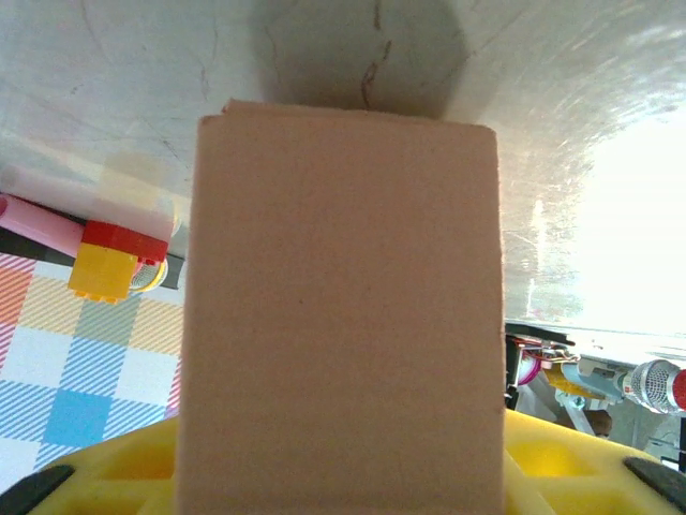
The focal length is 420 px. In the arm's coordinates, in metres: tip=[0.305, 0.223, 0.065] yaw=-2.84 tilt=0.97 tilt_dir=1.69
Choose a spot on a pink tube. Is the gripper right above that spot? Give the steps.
Pink tube: pixel (25, 219)
Spot straight below the gripper: (401, 185)
Error right in the image: about -0.243 m
Error up in the image: about -0.189 m
Image right, in the arm's axes = (cos(yaw), sin(yaw)) = (cos(-2.84), sin(-2.84)) = (-0.955, -0.297)
Image up, in the arm's axes = (-sin(yaw), cos(yaw)) = (0.297, -0.955)
Move = error right * image right + error up * image up = -0.243 * (-0.955, -0.297) + (-0.189) * (0.297, -0.955) = (0.176, 0.253) m
Goal = tip + move = (0.305, 0.223) + (0.176, 0.253) = (0.481, 0.476) m
Length of the move = sqrt(0.176^2 + 0.253^2) = 0.308 m
Lined up (within 0.02 m)? 0.308 >= 0.02, so no
